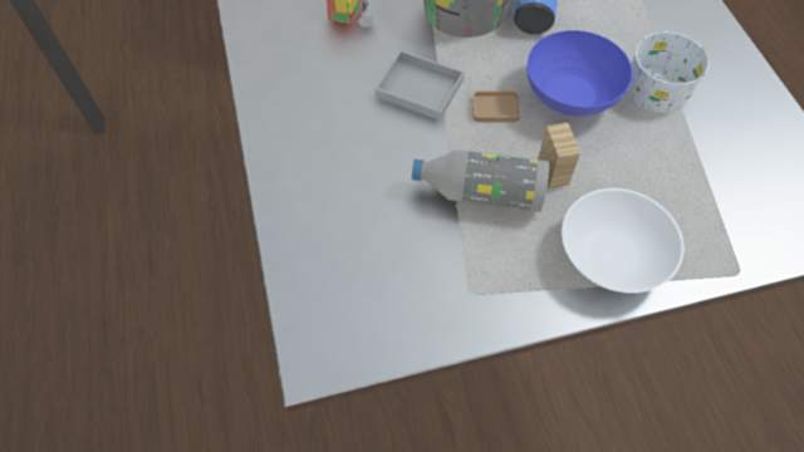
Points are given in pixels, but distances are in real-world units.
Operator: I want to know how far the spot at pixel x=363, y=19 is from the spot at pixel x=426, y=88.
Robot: 17 cm
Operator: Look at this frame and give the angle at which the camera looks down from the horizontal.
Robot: 59 deg
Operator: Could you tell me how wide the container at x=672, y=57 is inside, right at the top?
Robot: 10 cm
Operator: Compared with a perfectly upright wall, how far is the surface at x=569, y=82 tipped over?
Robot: 89 deg
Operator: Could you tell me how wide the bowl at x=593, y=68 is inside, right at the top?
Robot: 15 cm
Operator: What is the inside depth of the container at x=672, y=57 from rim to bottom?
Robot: 6 cm
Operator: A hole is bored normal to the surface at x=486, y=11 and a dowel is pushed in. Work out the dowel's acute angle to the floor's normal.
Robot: 84 deg
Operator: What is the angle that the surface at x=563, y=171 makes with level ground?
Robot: 90 deg
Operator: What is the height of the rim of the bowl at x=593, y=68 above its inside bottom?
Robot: 6 cm
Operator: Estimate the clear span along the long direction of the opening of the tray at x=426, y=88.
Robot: 11 cm
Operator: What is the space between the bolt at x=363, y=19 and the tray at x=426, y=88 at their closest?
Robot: 9 cm
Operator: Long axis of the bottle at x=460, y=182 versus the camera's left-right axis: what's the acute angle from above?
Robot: 10 deg
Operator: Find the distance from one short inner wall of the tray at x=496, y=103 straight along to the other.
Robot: 6 cm
